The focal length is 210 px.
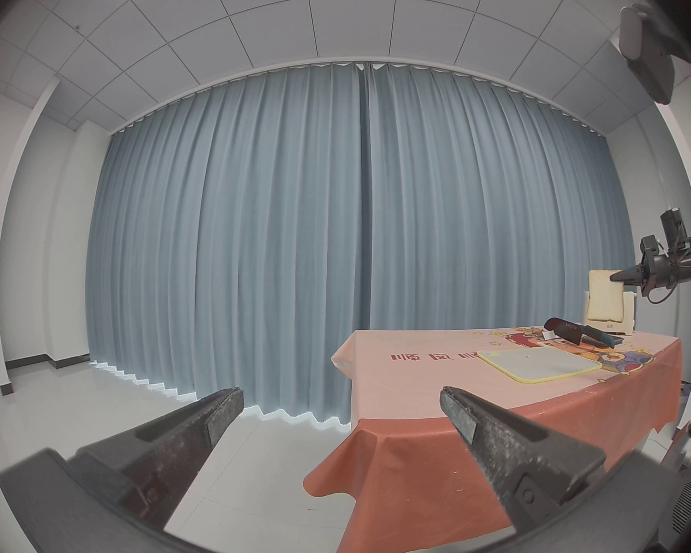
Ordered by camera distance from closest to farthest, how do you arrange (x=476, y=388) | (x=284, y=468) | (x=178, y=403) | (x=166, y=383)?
1. (x=476, y=388)
2. (x=284, y=468)
3. (x=178, y=403)
4. (x=166, y=383)

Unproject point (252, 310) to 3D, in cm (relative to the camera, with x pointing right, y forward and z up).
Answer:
(-62.0, 132.6, -22.4)

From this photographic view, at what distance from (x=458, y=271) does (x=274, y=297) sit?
1203mm

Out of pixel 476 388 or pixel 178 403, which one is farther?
pixel 178 403

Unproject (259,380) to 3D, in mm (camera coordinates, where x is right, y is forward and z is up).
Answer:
(-590, 1297, -718)

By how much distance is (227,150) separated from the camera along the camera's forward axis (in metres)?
1.366

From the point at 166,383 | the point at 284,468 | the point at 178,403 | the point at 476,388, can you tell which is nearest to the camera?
the point at 476,388

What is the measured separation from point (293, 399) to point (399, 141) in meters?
1.893

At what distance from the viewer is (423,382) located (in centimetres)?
32.1

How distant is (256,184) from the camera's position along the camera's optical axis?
1365mm

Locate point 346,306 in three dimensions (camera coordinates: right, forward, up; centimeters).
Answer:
(0.8, 126.3, -17.9)

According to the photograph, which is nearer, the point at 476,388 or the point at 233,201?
the point at 476,388

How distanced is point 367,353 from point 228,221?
4.444ft

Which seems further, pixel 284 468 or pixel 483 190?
pixel 483 190

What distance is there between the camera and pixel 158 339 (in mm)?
1297

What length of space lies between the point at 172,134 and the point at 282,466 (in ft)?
9.054

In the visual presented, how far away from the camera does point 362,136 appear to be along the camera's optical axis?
4.425ft

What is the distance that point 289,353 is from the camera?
128.5 cm

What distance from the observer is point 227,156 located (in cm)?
136.9

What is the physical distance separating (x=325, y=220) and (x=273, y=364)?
3.302ft

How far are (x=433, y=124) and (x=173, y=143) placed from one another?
2227mm

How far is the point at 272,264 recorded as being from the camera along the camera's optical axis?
1.333 m

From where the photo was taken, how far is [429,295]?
1301 millimetres
